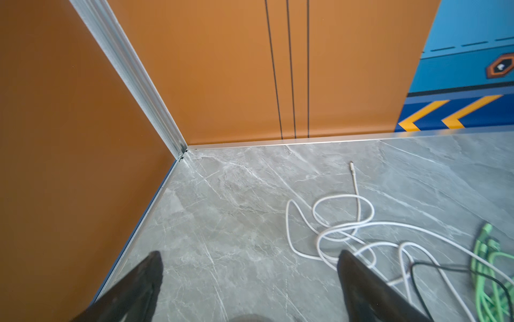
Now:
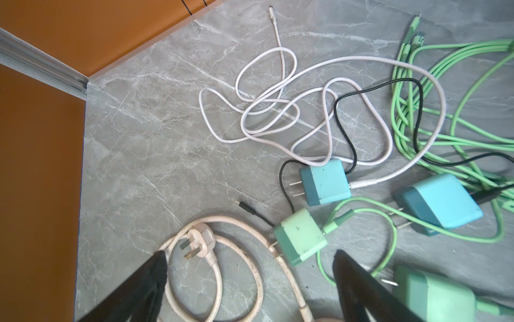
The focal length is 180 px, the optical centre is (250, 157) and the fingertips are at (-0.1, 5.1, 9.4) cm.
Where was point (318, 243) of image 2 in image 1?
out of view
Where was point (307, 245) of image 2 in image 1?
out of view
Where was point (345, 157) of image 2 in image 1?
out of view
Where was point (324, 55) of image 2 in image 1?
[398, 217]
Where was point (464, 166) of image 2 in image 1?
out of view
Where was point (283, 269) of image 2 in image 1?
out of view
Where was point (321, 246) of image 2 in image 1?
out of view
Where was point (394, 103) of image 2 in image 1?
[479, 296]
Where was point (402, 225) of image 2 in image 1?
out of view
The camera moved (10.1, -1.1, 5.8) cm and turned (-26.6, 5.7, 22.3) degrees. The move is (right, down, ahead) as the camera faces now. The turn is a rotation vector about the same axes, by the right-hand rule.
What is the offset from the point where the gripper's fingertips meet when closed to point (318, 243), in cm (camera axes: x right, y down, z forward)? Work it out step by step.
Same point in image 1: out of view, so can't triangulate
Estimated depth ~ 18.3 cm
Right of the camera ~ 6.9 cm
Down from the camera ~ 8.2 cm
From the fingertips = (right, down, depth) - fingertips = (6.9, 8.2, 18.3) - (-0.1, 5.1, 9.4) = (7.0, 3.1, 8.9) cm
Between the fingers? no
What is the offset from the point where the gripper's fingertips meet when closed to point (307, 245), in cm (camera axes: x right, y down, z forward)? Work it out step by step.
Same point in image 1: out of view, so can't triangulate
Estimated depth ~ 18.5 cm
Right of the camera ~ 5.8 cm
Down from the camera ~ 8.4 cm
From the fingertips = (right, down, depth) - fingertips = (5.8, 8.4, 18.5) - (-0.1, 5.1, 9.4) = (5.9, 3.3, 9.1) cm
Between the fingers? no
